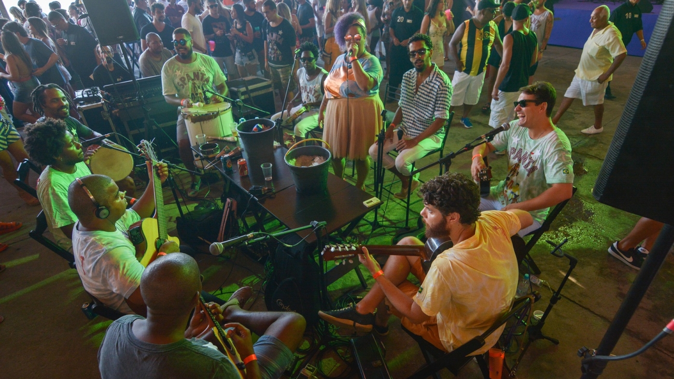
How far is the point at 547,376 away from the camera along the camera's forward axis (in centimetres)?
232

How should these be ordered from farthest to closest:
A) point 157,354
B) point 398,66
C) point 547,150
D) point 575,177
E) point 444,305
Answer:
point 398,66 → point 575,177 → point 547,150 → point 444,305 → point 157,354

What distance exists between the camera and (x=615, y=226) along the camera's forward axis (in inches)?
143

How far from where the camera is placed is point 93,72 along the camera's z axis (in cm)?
591

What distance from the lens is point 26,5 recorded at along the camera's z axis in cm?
594

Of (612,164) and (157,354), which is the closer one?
(612,164)

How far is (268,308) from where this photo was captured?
2756 mm

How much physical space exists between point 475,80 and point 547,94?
3.21 meters

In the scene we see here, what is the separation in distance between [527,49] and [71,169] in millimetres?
5434

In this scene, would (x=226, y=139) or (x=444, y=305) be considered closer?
(x=444, y=305)

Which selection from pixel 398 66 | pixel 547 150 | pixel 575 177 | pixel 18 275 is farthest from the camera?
pixel 398 66

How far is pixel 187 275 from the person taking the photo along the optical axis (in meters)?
1.45

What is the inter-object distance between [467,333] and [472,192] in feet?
2.50

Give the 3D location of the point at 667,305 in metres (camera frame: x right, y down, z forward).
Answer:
(2.67, 0.94, 2.76)

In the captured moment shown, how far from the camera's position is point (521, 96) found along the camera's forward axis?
269 centimetres

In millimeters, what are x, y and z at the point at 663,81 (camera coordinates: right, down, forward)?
(840, -279, 877)

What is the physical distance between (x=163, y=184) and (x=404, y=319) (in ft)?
13.1

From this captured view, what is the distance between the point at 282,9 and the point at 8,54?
4423 millimetres

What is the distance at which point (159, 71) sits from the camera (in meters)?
5.66

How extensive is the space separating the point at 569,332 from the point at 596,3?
13501mm

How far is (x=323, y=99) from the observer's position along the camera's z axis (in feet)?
14.0

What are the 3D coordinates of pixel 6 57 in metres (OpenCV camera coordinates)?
(-4.68, -1.87, 4.82)

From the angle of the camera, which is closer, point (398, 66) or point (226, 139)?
point (226, 139)
